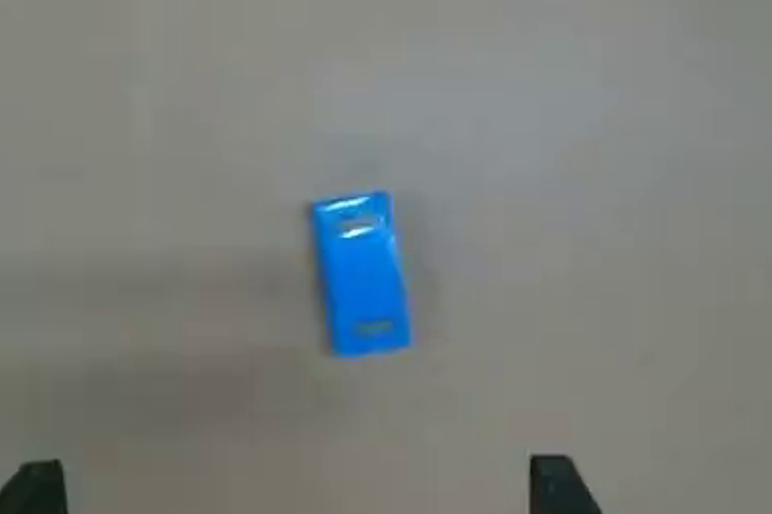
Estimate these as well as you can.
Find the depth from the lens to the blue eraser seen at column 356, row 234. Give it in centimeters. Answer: About 54.0 cm.
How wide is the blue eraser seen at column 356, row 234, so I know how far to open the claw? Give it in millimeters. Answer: Probably around 56 mm.
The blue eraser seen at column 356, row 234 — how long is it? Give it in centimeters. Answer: That's around 10.7 cm.
